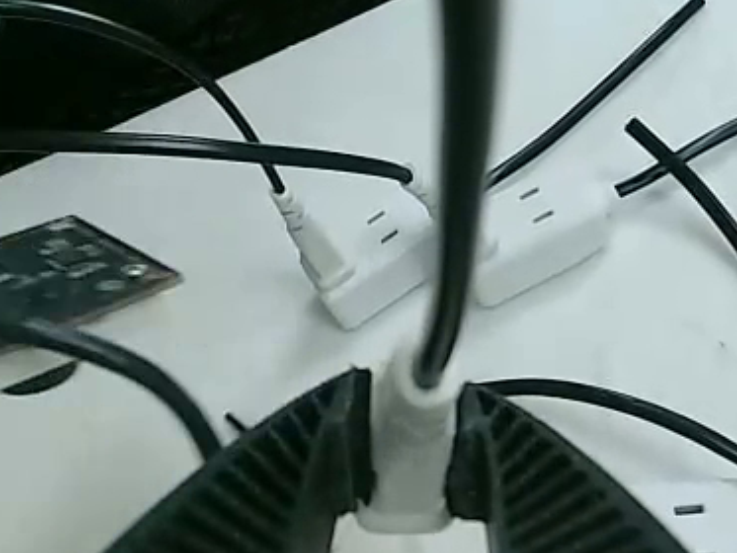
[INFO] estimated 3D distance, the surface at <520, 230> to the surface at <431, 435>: 17.2 cm.
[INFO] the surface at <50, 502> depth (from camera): 32.3 cm.
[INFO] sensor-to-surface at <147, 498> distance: 30.5 cm.
